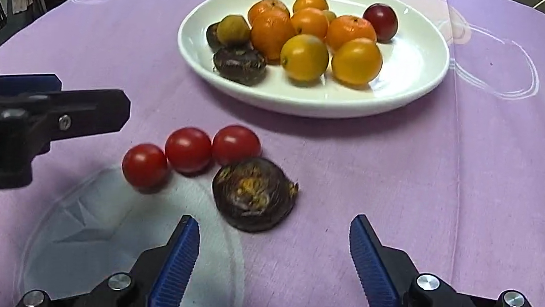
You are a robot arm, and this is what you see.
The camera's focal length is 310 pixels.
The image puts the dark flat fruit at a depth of 165 millimetres.
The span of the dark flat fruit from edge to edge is 46 millimetres.
